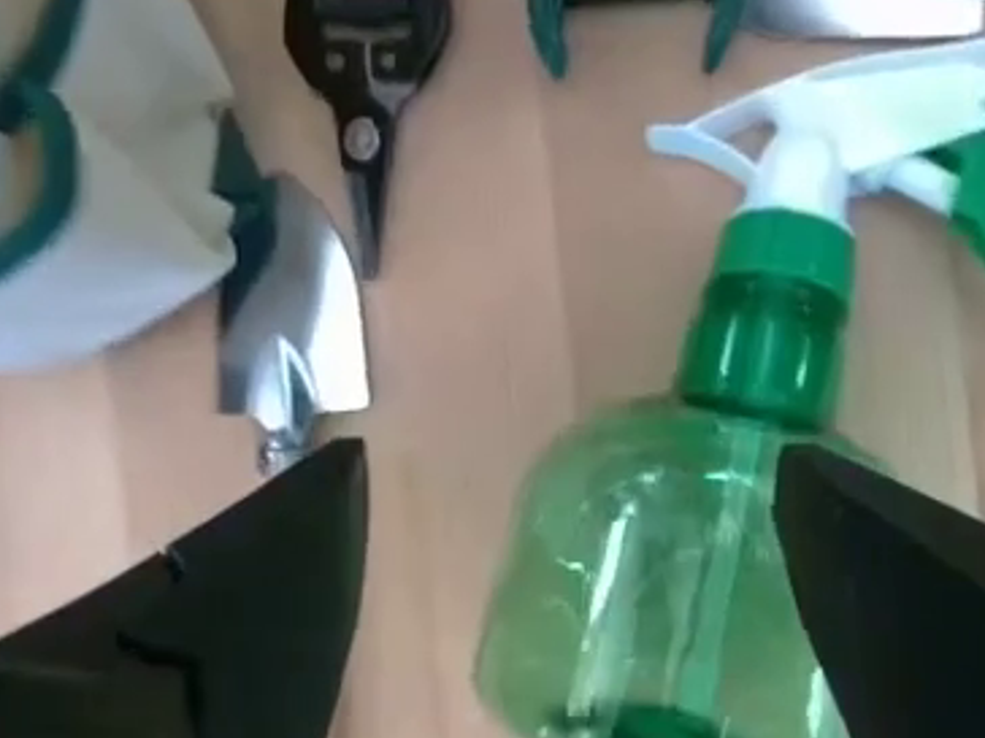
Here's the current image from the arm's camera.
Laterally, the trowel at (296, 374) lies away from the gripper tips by sixty-six millimetres left.
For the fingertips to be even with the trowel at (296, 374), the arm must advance one hundred twenty-seven millimetres.
